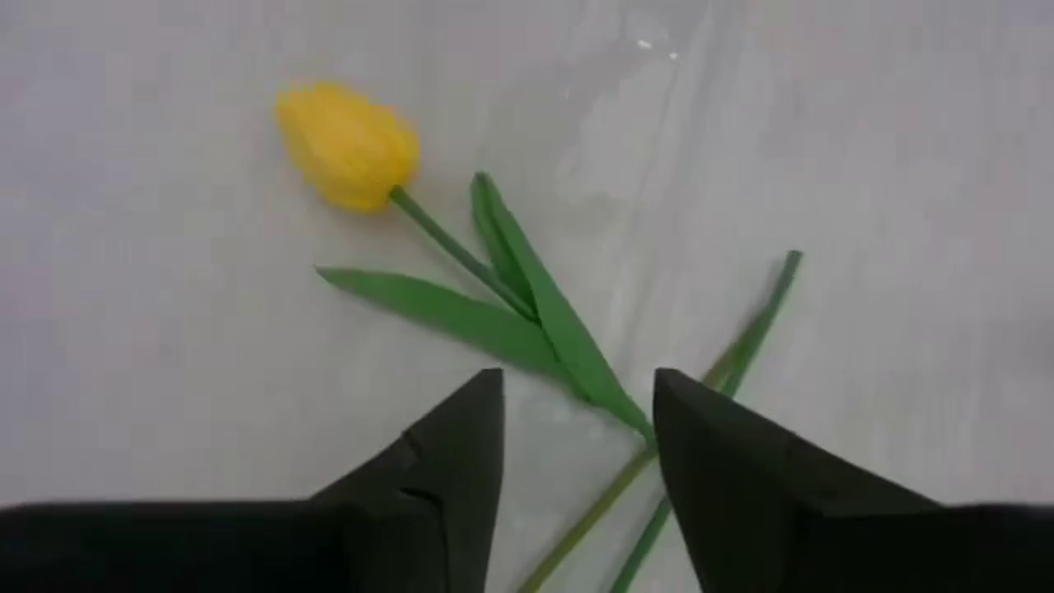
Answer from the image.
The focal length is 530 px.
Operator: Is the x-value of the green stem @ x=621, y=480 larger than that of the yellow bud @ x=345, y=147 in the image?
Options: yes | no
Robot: yes
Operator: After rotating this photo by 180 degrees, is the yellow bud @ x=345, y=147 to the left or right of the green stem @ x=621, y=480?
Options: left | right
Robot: right
